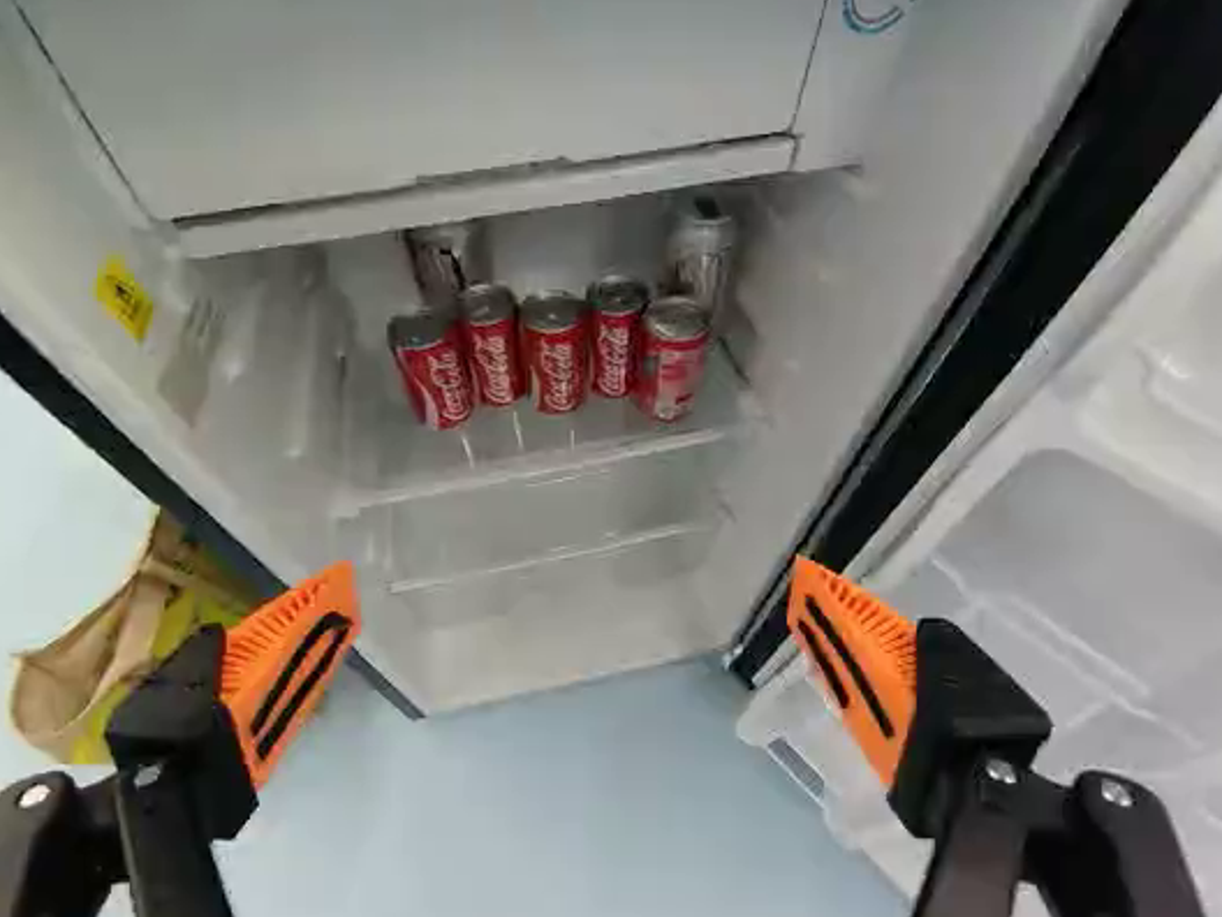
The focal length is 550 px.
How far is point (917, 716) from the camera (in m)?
0.114
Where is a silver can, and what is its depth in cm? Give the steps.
Location: (702, 232)
Endpoints: (668, 253), (729, 262)
Apparent size = √((729 − 668)² + (262 − 253)²) = 62 px
Physical size ≈ 5.1 cm
Distance from the camera = focal length × physical size / apparent size = 550 × 5.1 / 62 = 45.2 cm
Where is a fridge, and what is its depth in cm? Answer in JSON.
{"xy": [142, 123], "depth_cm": 22.6}
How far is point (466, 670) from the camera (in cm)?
74.8
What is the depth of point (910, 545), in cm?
30.4
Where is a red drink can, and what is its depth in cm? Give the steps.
Location: (621, 297)
Endpoints: (617, 276), (617, 397)
Apparent size = 397 − 276 = 121 px
Physical size ≈ 10.8 cm
Distance from the camera = focal length × physical size / apparent size = 550 × 10.8 / 121 = 49.1 cm
